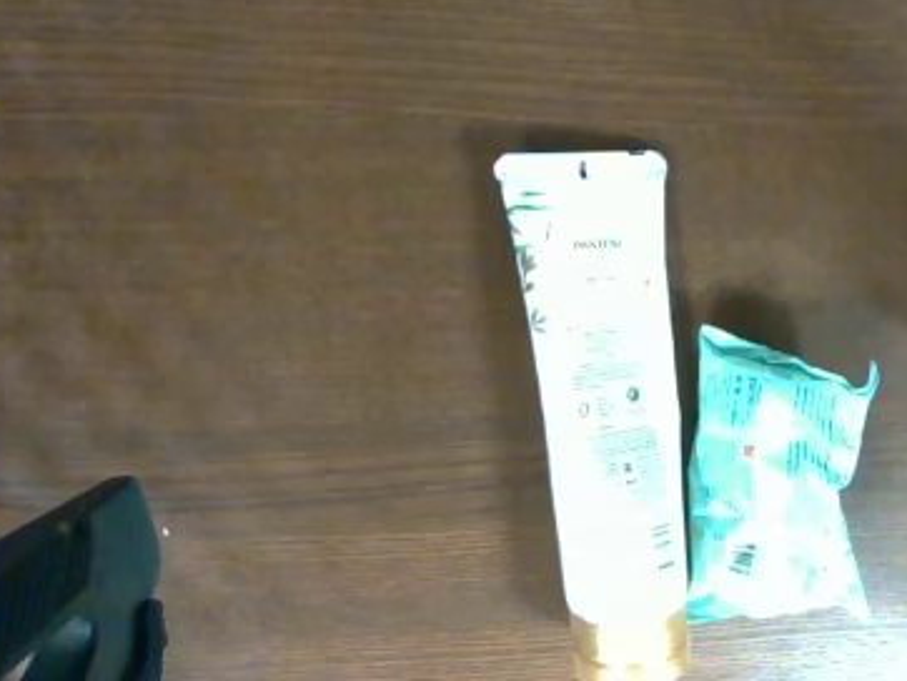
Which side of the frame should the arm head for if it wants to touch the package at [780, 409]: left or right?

right

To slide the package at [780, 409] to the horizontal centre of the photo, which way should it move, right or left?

left

